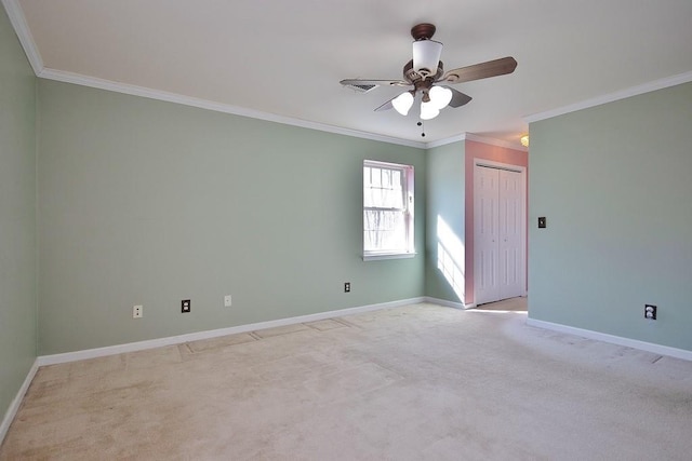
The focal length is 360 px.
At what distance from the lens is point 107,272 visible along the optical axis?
10.2 feet

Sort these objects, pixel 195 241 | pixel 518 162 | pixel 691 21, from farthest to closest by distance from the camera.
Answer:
pixel 518 162, pixel 195 241, pixel 691 21

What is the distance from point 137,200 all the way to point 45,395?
163cm

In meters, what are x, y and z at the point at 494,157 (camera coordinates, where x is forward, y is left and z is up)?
(5.24, -2.15, 1.06)

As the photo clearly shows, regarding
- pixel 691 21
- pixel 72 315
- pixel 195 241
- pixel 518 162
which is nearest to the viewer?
pixel 691 21

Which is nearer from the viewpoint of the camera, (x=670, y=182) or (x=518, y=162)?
(x=670, y=182)

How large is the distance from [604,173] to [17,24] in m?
4.76

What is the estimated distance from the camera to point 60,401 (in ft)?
7.54

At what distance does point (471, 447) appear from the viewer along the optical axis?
181 centimetres

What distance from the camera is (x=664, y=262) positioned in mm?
3152

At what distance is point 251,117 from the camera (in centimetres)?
388

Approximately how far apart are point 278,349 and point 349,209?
2.00 meters

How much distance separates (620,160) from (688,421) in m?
2.32

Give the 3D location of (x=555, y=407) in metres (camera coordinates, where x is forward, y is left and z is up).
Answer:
(2.21, -1.28, -1.08)

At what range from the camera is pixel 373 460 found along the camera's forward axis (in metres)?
1.71

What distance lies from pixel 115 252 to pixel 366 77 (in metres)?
2.63

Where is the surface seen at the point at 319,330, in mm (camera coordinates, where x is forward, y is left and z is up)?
(3873, 283, -1076)

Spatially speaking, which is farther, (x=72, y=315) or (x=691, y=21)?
(x=72, y=315)

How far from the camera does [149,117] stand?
3328 millimetres

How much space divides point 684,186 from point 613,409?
2.09 meters

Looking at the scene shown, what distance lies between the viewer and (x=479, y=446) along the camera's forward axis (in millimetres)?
1814

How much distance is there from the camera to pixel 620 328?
3.41 m
